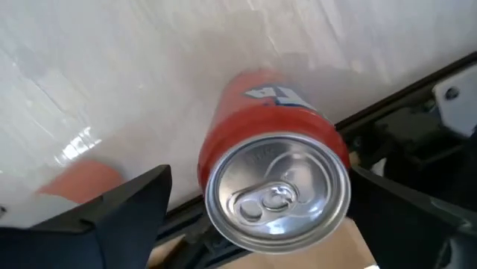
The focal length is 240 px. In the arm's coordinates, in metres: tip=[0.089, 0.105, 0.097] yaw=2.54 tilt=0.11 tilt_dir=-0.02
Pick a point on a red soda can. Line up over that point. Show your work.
Red soda can: pixel (275, 179)
Going straight down, the gripper lands at: (260, 174)
Gap right in the picture ≈ 0.005 m
Gap up in the picture ≈ 0.008 m, after correcting for the viewing angle (in raw pixels, the point is below the landing spot)
Picture right, in the arm's axes = (cos(yaw), sin(yaw)) = (cos(2.54), sin(2.54)) = (-0.824, 0.566)
Picture up, in the arm's axes = (-sin(yaw), cos(yaw)) = (-0.566, -0.824)
Move = gap right × picture right + gap up × picture up = 0.005 × (-0.824, 0.566) + 0.008 × (-0.566, -0.824) = (-0.009, -0.004) m
Goal = tip + move = (0.089, 0.105) + (-0.009, -0.004) = (0.080, 0.101) m
Distance to move = √((-0.009)² + (-0.004)²) = 0.010 m
Already lined up (within 0.02 m)? 0.010 < 0.02, so yes
